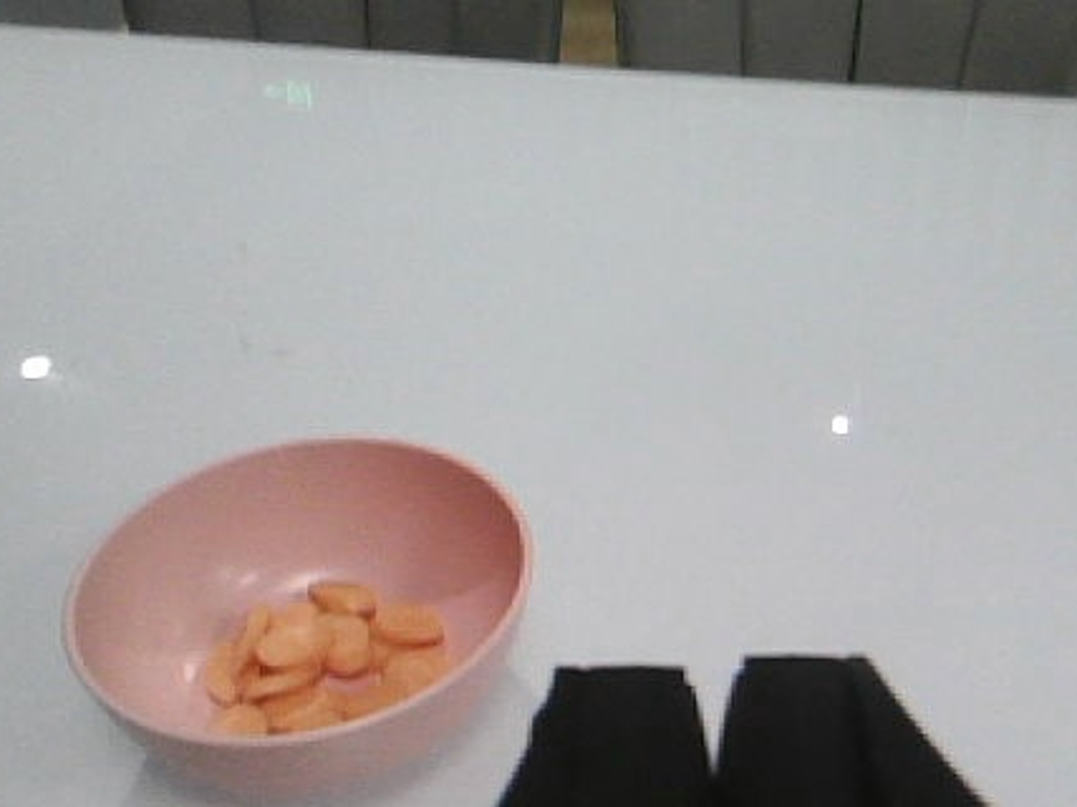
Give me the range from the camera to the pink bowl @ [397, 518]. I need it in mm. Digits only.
434
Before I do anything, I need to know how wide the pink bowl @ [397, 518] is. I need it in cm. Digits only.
13.0
